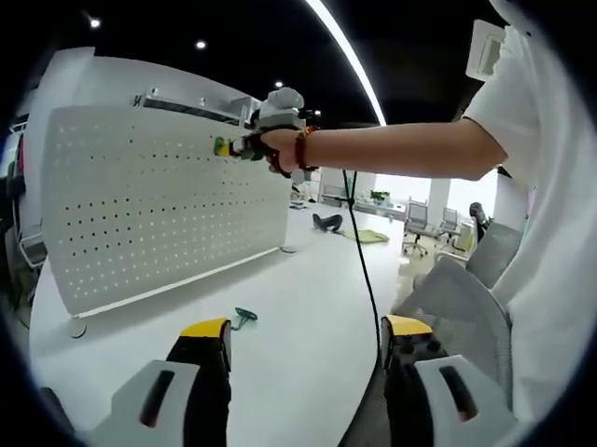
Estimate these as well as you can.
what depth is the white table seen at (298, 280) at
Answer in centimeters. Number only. 50.6
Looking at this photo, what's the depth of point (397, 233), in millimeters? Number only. 1282
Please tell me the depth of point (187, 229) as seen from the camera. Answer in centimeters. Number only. 37.6
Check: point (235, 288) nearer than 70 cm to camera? yep
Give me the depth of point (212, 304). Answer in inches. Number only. 13.8
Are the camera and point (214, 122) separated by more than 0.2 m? yep
